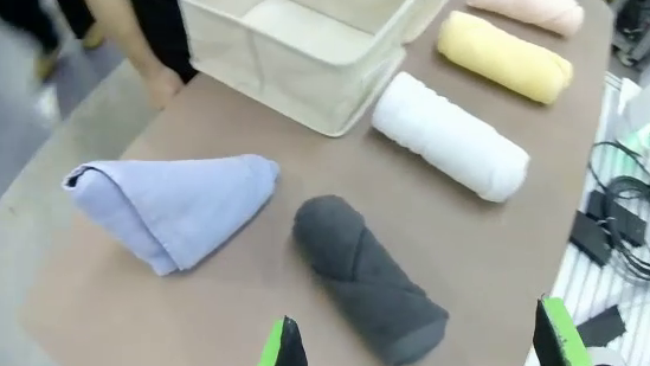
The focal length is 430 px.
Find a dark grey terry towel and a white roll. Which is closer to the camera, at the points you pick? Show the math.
Dark grey terry towel: at (393, 315), depth ≈ 41.9 cm
White roll: at (417, 117), depth ≈ 53.6 cm
Depths: 41.9 < 53.6
Closer: dark grey terry towel
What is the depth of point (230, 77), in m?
0.574
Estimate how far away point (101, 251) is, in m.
0.462
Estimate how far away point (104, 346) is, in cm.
41.5
